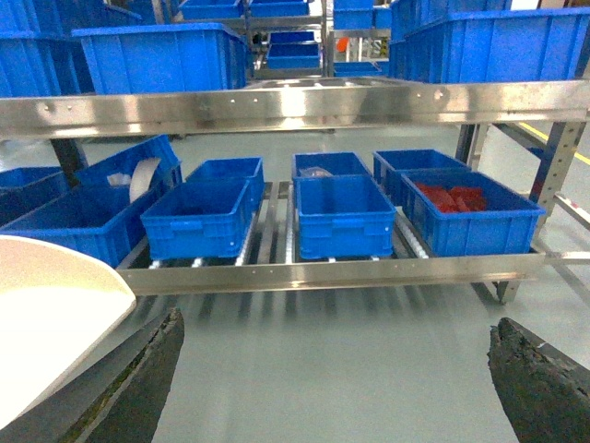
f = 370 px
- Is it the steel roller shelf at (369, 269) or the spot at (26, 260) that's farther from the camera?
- The steel roller shelf at (369, 269)
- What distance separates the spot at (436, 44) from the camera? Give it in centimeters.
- About 95.5 cm
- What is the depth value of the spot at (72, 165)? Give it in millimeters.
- About 1759 mm
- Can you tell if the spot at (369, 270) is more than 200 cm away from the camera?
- No
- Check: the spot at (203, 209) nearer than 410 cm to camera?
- Yes
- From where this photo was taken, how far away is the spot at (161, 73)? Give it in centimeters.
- About 91.3 cm
